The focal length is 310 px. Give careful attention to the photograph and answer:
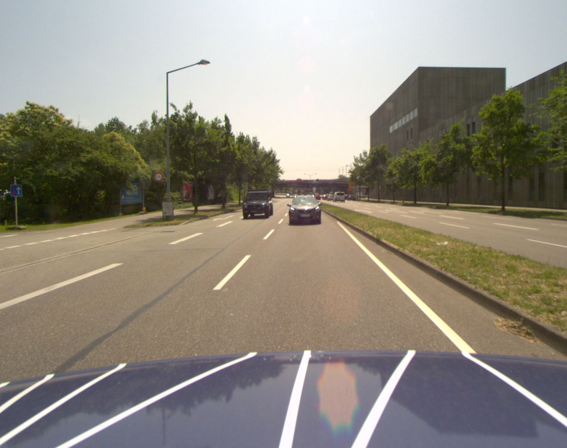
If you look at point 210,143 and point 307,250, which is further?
point 210,143

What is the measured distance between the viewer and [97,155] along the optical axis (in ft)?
71.8

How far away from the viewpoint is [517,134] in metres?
23.2

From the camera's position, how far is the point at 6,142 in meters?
21.6

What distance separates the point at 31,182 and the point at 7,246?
434 inches

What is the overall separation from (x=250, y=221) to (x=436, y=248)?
13817mm

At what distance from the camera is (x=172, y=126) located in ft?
74.2

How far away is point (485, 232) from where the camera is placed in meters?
12.5

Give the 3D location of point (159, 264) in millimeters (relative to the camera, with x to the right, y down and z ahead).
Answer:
(-3171, 1002, 8401)

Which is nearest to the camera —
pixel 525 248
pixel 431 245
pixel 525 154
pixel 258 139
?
pixel 431 245

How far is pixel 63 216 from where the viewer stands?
24.9 metres

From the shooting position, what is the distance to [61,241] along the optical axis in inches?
525

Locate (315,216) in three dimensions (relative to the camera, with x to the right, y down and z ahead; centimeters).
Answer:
(183, -44, 1698)

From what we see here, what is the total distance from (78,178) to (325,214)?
59.3ft

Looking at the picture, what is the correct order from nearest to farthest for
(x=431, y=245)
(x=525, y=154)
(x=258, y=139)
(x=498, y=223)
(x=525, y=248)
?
(x=431, y=245), (x=525, y=248), (x=498, y=223), (x=525, y=154), (x=258, y=139)

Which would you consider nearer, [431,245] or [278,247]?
[431,245]

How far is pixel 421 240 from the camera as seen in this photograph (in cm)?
867

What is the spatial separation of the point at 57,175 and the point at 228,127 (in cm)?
1752

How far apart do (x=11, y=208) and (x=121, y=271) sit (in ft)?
65.1

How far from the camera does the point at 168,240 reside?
12809 mm

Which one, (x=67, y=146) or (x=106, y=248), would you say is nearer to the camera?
(x=106, y=248)

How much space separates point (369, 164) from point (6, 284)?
63.0 meters

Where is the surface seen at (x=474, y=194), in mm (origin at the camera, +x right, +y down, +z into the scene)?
(26565, -4184, 40512)
